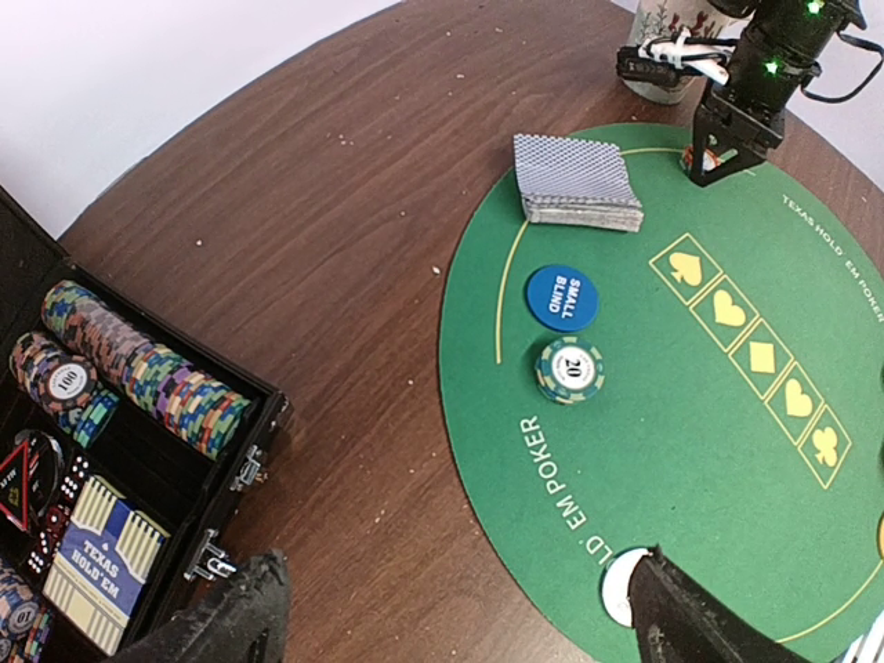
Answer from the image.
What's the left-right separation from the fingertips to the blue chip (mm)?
The left/right gap between the gripper fingers and the blue chip measures 66 mm right.

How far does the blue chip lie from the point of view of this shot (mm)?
The distance from the camera to the blue chip is 299 mm.

